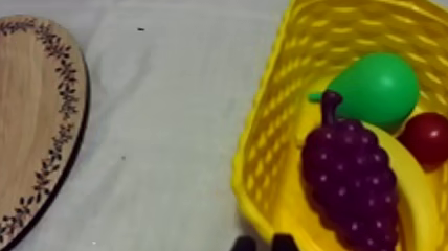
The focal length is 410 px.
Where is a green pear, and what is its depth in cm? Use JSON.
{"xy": [378, 87], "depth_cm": 31.0}
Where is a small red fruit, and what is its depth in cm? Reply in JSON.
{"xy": [428, 138], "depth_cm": 30.9}
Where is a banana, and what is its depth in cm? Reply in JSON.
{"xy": [422, 211], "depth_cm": 28.6}
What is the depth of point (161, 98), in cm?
35.5
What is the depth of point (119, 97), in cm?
35.4
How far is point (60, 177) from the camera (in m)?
0.314
